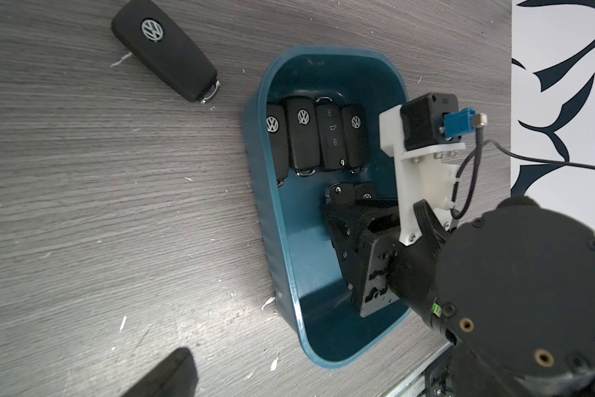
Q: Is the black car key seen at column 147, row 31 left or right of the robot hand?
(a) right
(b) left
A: b
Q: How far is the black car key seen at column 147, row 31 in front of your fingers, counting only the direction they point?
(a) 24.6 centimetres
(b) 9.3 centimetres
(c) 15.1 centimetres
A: c
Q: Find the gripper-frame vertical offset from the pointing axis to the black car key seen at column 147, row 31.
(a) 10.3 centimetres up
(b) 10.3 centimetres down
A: a
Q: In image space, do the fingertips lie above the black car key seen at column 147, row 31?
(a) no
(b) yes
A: a
